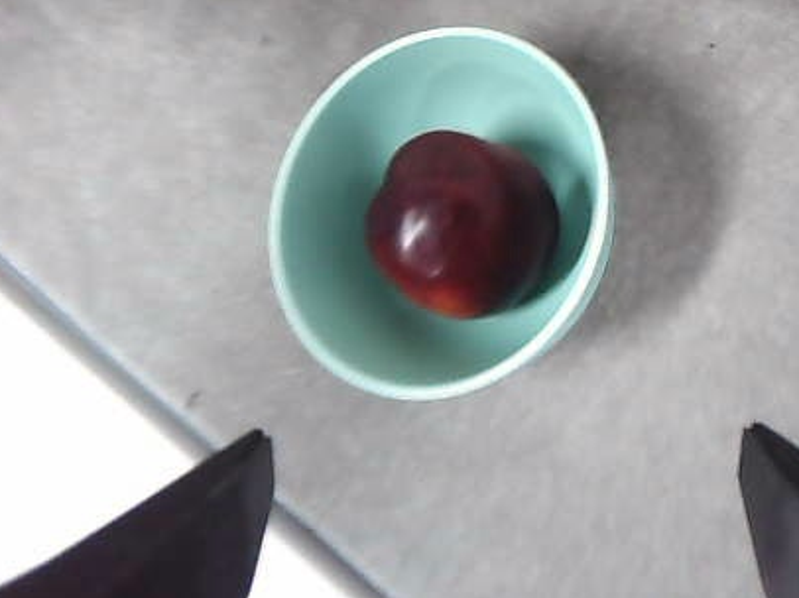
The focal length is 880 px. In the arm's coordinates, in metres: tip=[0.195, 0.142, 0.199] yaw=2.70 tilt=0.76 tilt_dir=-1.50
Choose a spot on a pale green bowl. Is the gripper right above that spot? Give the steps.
Pale green bowl: pixel (483, 83)
Spot straight below the gripper: (747, 479)
Error right in the picture ≈ -0.077 m
Error up in the picture ≈ 0.135 m
Picture right, in the arm's axes = (cos(yaw), sin(yaw)) = (cos(2.70), sin(2.70)) = (-0.904, 0.427)
Picture up, in the arm's axes = (-sin(yaw), cos(yaw)) = (-0.427, -0.904)
Move = error right × picture right + error up × picture up = -0.077 × (-0.904, 0.427) + 0.135 × (-0.427, -0.904) = (0.012, -0.155) m
Target = tip + move = (0.195, 0.142) + (0.012, -0.155) = (0.207, -0.013) m
Distance to move = √(0.012² + (-0.155)²) = 0.155 m
Lined up (within 0.02 m)? 0.155 ≥ 0.02, so no
